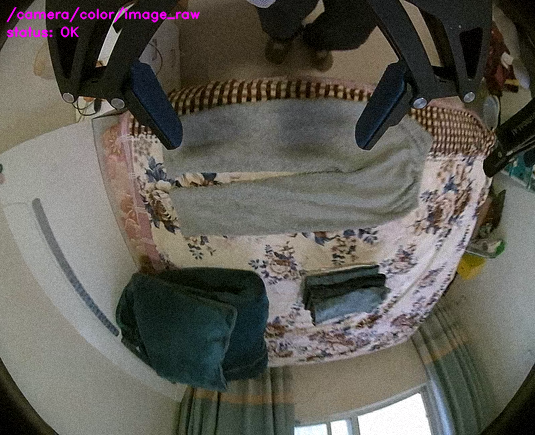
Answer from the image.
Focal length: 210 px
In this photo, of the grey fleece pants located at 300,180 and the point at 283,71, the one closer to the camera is the grey fleece pants located at 300,180.
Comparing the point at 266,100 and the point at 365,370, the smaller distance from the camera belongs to the point at 266,100.
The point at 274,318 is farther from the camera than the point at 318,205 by 25.7 cm.
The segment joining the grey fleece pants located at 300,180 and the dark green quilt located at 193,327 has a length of 61.9 cm.
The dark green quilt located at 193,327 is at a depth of 59.0 cm.
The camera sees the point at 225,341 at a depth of 63.0 cm.
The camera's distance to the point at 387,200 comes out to 66.0 cm.
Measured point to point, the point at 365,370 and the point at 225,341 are 154.8 cm apart.
